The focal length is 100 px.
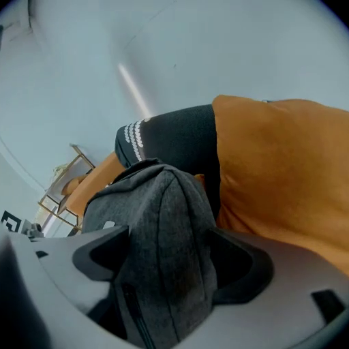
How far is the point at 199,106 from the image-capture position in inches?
9.40

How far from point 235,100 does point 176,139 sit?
211 mm

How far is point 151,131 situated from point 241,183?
349mm

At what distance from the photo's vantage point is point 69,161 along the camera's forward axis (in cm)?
77.4

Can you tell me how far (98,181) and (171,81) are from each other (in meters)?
0.709

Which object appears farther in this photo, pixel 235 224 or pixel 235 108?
pixel 235 224

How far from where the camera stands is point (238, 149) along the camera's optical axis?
0.131 metres

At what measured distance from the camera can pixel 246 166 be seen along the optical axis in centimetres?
12.7

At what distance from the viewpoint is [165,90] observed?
0.262m

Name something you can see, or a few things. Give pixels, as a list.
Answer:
- orange sofa [287, 171]

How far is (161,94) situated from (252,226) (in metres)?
0.406

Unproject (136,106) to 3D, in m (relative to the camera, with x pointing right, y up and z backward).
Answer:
(-0.161, 0.297, -0.378)

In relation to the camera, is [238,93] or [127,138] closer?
[238,93]

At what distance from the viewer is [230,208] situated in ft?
0.578

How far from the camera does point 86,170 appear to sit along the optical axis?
88.2 cm

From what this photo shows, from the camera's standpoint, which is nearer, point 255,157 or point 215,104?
point 255,157

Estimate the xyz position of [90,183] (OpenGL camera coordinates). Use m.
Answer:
(-0.558, -0.057, -0.566)

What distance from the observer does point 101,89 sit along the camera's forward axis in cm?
38.3
